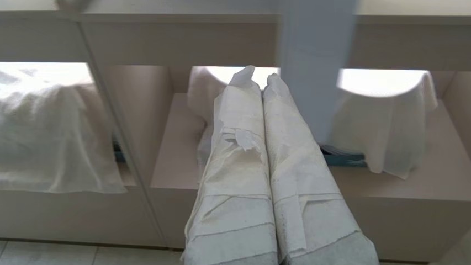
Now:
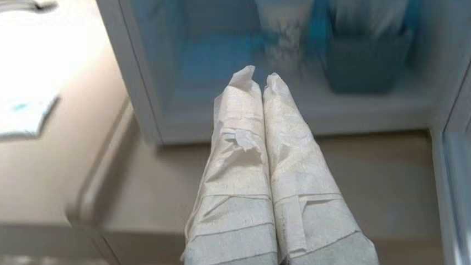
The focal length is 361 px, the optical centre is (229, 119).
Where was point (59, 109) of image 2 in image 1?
out of view
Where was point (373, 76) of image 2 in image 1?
out of view
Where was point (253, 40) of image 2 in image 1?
out of view
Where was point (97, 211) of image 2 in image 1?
out of view
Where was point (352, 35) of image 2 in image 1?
out of view
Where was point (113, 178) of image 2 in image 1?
out of view
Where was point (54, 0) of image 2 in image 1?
out of view
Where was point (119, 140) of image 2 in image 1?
out of view
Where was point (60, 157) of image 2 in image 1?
out of view
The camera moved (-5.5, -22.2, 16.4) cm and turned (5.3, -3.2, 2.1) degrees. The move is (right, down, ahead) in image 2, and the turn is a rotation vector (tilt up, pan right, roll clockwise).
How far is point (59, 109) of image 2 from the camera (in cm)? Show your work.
In image 1: out of view, so can't triangulate
Depth by eye ≈ 56.1 cm
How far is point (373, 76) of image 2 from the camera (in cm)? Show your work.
In image 1: out of view, so can't triangulate
Depth by eye ≈ 40.6 cm
